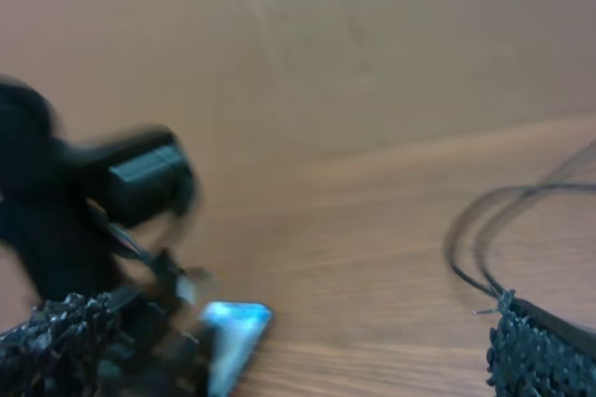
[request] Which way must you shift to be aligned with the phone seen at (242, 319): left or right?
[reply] Left, that's it.
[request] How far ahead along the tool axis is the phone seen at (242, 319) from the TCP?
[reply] 0.220 metres more.
